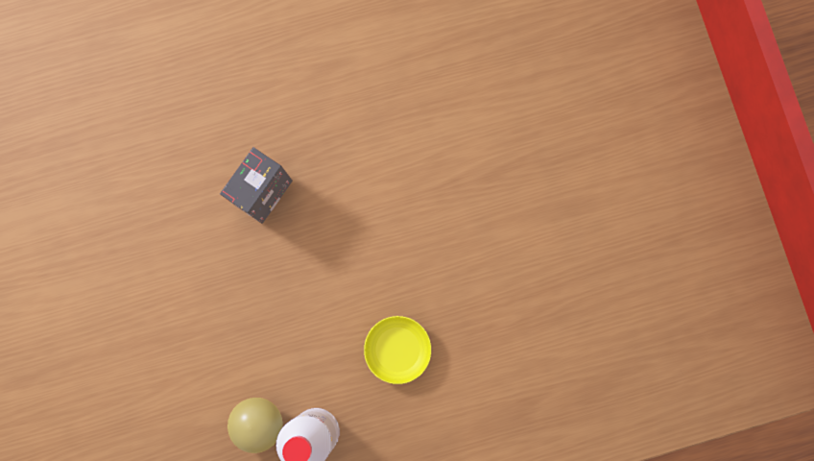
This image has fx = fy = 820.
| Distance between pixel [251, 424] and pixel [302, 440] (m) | 0.136 |
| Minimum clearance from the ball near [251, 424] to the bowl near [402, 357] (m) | 0.122 |
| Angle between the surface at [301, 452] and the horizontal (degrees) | 0 |
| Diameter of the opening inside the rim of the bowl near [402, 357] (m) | 0.082 |
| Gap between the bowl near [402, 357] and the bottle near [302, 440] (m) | 0.075 |
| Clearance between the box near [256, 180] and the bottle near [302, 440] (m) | 0.246 |
